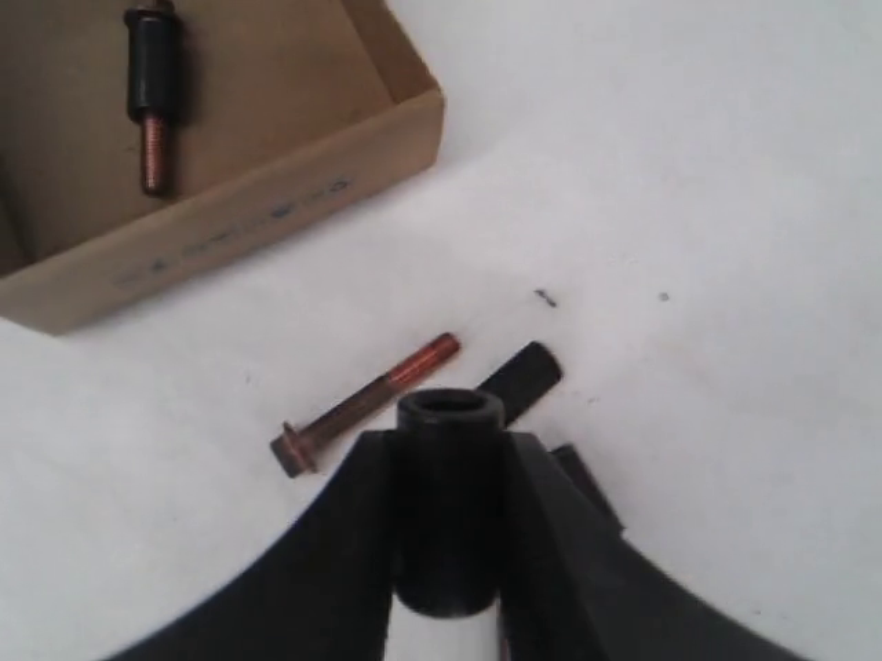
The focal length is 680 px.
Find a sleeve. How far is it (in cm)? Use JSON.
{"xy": [448, 551], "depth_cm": 10.5}
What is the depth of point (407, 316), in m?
0.27
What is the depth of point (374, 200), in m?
0.29
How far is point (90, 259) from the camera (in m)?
0.21
